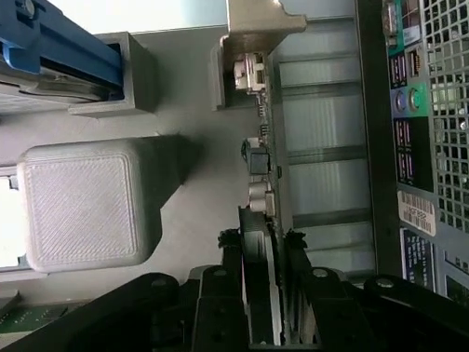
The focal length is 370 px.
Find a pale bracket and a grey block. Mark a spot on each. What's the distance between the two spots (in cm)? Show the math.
Pale bracket: at (258, 12), depth ~ 11.7 cm
Grey block: at (86, 203), depth ~ 7.6 cm
Offset across the image ~ 6.6 cm
Depth offset = 11.7 - 7.6 = 4.1 cm
Straight-line distance = sqrt(offset across the image**2 + depth offset**2) = sqrt(6.6**2 + 4.1**2) = 7.8 cm
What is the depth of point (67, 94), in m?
0.144
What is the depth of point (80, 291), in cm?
21.6
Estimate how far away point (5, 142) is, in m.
0.211
